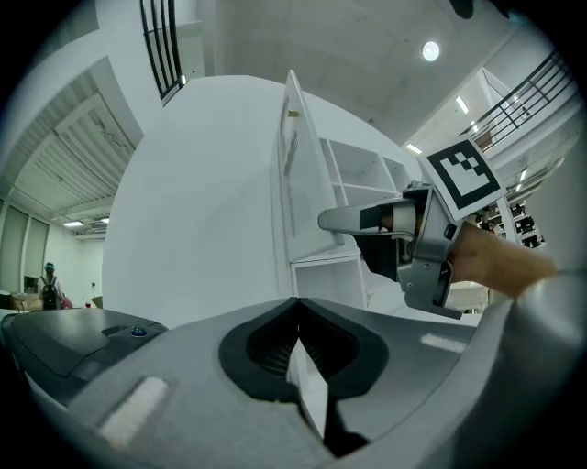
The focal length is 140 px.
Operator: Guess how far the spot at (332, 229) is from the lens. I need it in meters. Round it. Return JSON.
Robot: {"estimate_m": 0.16}
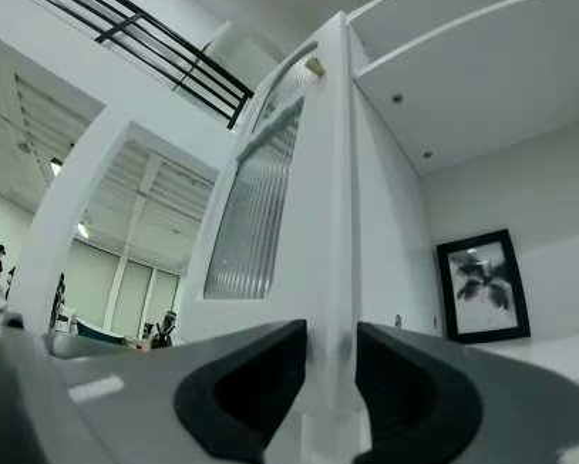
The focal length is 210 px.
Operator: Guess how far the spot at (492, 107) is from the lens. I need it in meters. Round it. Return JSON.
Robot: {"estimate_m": 0.19}
